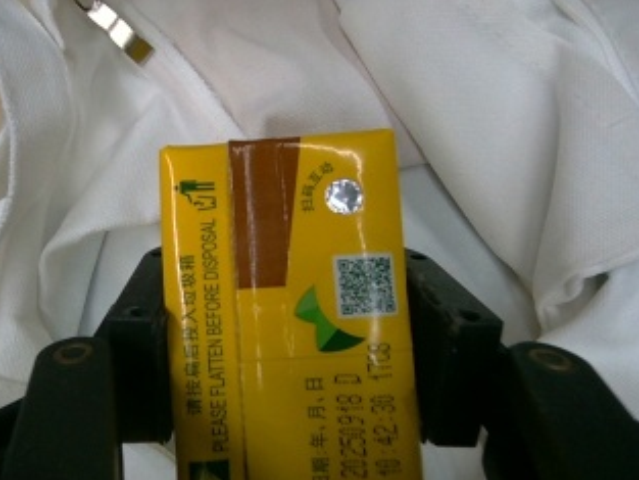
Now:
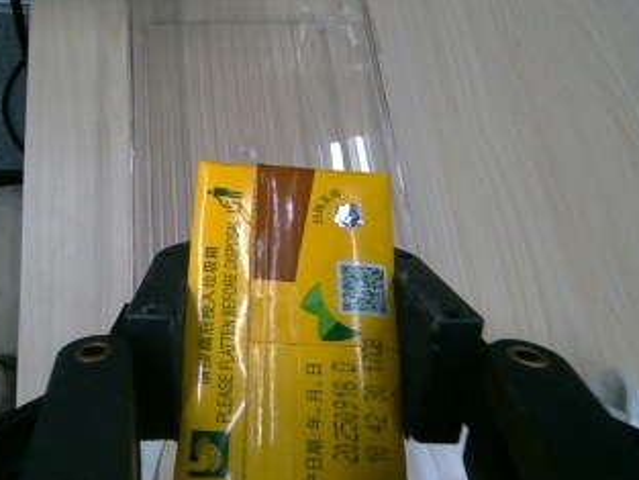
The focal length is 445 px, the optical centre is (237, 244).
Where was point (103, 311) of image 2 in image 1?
out of view
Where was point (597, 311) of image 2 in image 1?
out of view
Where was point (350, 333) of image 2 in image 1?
moved
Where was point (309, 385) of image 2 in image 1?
moved
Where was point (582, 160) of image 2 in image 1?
out of view
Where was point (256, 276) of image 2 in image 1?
moved
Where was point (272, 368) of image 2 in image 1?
moved
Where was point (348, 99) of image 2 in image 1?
out of view
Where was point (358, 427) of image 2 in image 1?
moved
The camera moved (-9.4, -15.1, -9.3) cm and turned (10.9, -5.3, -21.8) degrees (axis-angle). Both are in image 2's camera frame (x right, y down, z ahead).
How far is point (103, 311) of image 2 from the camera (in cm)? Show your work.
In image 1: out of view, so can't triangulate
Depth by eye ≈ 29.2 cm
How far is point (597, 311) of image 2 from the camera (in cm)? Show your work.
In image 1: out of view, so can't triangulate
Depth by eye ≈ 31.7 cm
